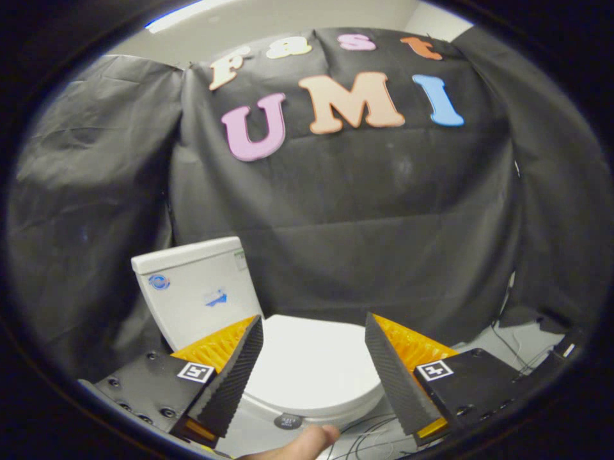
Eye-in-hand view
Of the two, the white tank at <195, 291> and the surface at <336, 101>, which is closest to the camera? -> white tank at <195, 291>
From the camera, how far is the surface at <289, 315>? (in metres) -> 0.763
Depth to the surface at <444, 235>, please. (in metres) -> 0.638
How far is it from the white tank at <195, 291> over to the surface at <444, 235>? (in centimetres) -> 81.3
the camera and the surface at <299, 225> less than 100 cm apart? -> yes
